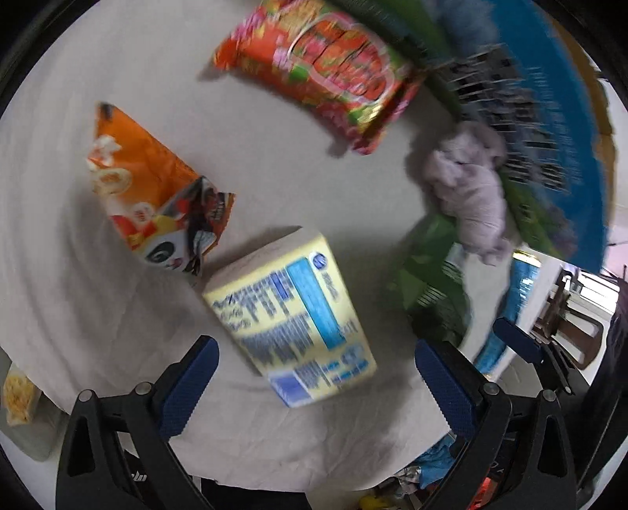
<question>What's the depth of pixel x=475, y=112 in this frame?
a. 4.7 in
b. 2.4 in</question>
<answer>a</answer>
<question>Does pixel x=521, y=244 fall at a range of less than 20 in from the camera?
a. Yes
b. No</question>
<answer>a</answer>
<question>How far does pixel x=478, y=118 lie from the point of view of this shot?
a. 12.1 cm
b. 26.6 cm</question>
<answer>a</answer>
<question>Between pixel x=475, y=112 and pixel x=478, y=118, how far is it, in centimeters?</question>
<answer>0.6 cm</answer>
